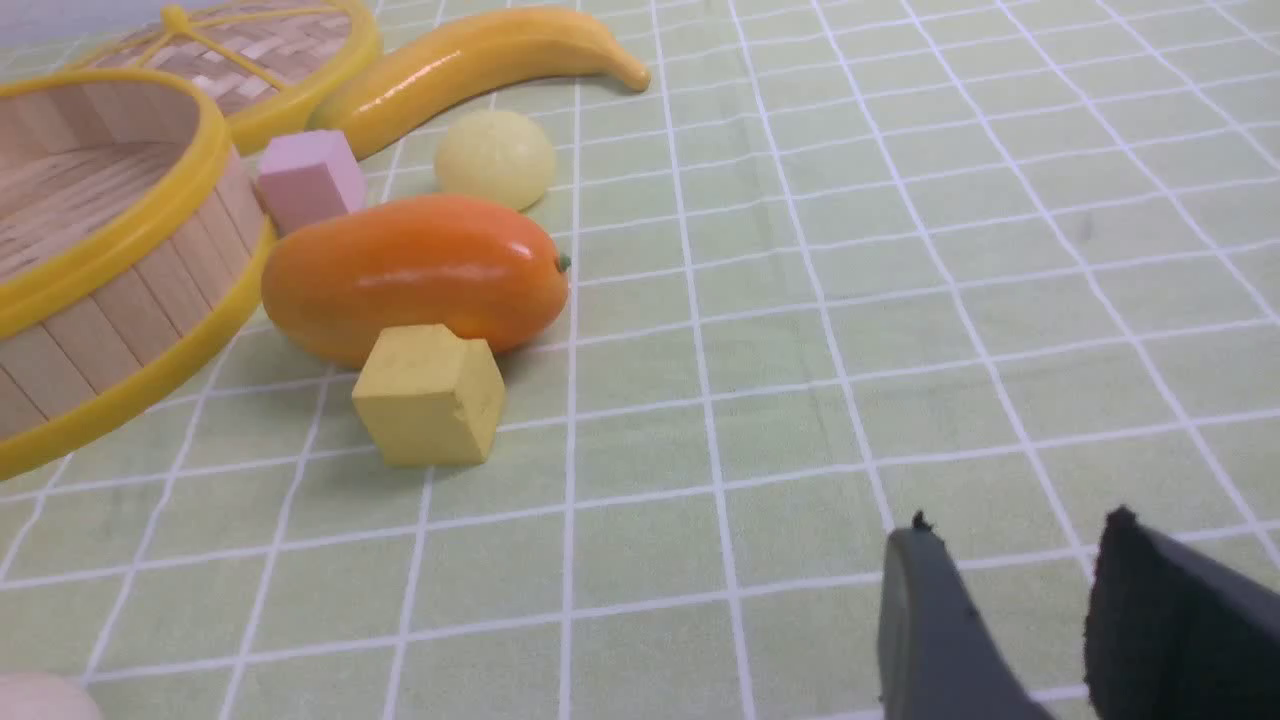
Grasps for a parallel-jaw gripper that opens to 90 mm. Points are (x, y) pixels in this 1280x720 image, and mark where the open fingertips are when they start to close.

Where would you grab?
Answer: [[344, 393], [532, 365]]

